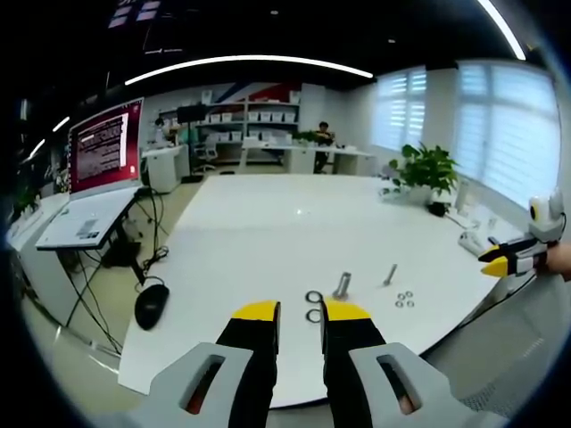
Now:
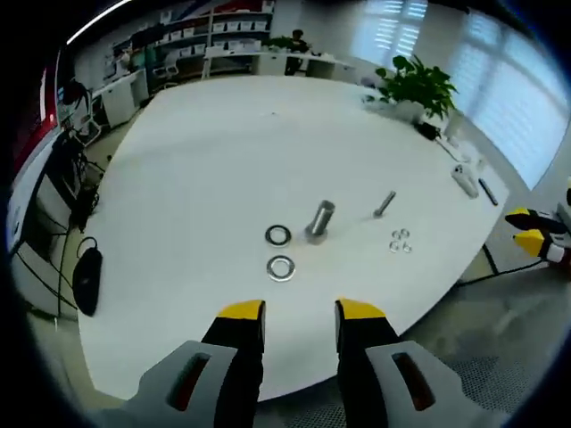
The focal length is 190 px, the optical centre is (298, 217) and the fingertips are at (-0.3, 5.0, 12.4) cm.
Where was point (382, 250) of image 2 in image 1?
[389, 307]
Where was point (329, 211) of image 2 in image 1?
[347, 278]
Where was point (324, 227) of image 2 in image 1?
[345, 290]
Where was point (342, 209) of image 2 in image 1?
[358, 280]
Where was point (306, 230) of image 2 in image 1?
[333, 294]
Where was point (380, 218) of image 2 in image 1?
[389, 285]
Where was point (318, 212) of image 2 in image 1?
[341, 281]
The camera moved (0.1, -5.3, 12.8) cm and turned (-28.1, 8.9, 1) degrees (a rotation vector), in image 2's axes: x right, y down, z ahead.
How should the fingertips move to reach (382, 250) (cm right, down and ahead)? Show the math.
Same point in image 1: (389, 307)
Lens distortion: too large to triangulate
Estimated depth ≈ 27.7 cm
Right of the camera ≈ 13.3 cm
Down from the camera ≈ 5.2 cm
Offset = (right, down, depth) - fingertips = (13.3, 5.2, 27.7) - (-0.3, 5.0, 12.4) = (13.6, 0.2, 15.3) cm
Between the fingers? no
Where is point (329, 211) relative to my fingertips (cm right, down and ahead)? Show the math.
Same point in image 1: (347, 278)
Lens distortion: too large to triangulate
Estimated depth ≈ 22.2 cm
Right of the camera = (x - centre x) × depth / focal length = (329 - 298) × 22.2 / 190 = 3.6 cm
Down from the camera = (y - centre y) × depth / focal length = (211 - 217) × 22.2 / 190 = -0.7 cm
Offset = (right, down, depth) - fingertips = (3.6, -0.7, 22.2) - (-0.3, 5.0, 12.4) = (3.9, -5.7, 9.8) cm
Between the fingers? no
